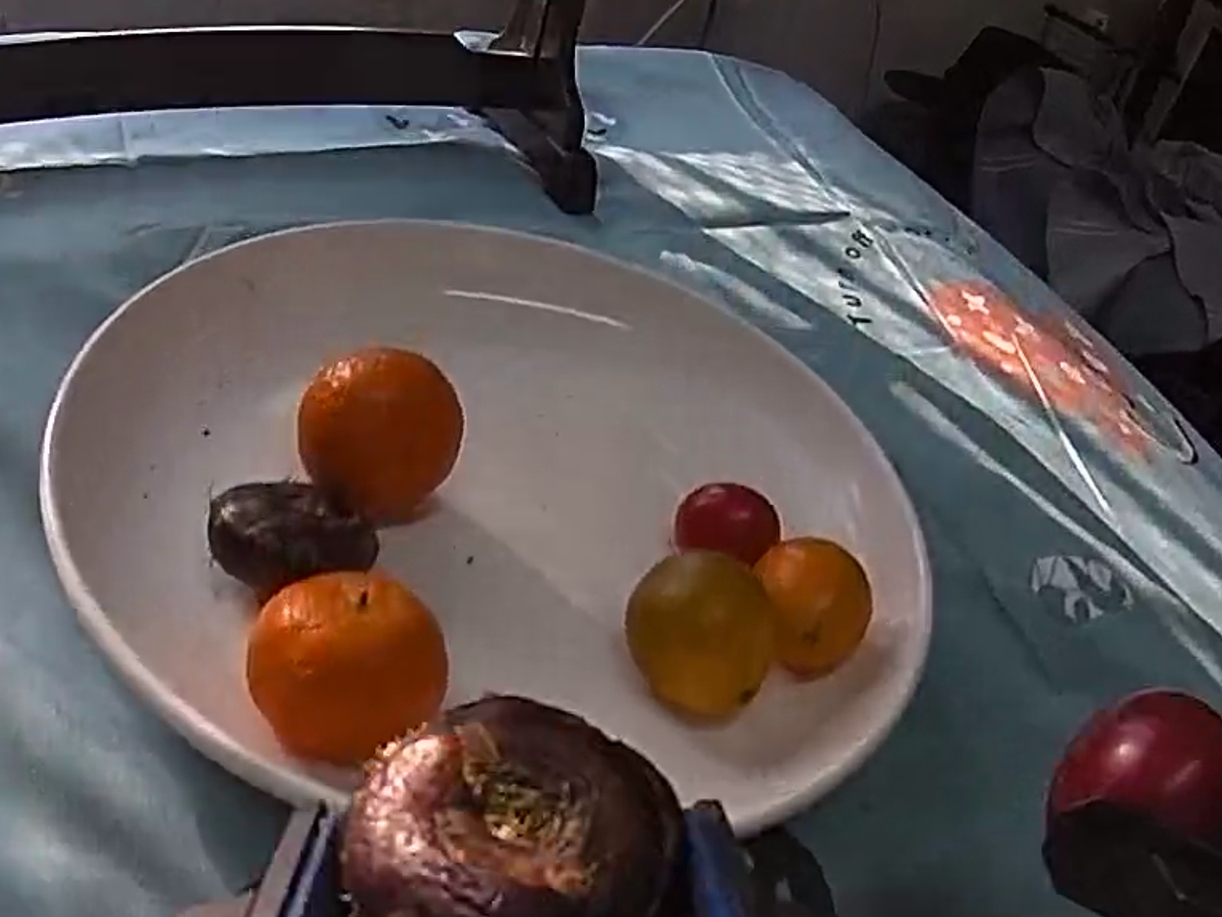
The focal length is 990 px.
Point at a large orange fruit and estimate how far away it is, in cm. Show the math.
Pixel: (349, 665)
Opposite edges: (261, 713), (427, 609)
Apparent span = √((427 - 261)² + (713 - 609)²) = 196 px
Physical span ≈ 4.3 cm
Distance from the camera = focal length × physical span / apparent span = 990 × 4.3 / 196 = 21.7 cm
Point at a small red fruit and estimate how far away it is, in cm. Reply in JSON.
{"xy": [722, 515], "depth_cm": 27.9}
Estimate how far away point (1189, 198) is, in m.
1.01
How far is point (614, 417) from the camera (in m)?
0.34
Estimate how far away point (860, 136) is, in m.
0.62
